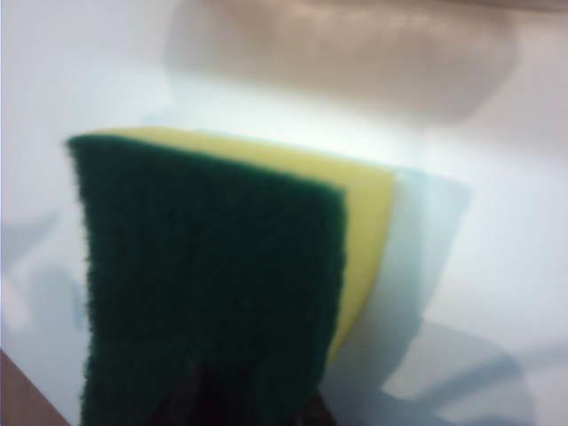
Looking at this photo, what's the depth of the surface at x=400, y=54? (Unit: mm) 84 millimetres
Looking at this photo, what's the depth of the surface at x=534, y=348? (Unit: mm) 76 millimetres
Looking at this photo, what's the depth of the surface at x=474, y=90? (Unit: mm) 77 millimetres
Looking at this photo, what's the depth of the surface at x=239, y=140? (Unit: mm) 109 millimetres
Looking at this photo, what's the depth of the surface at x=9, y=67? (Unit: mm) 174 millimetres
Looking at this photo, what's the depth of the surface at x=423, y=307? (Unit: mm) 87 millimetres
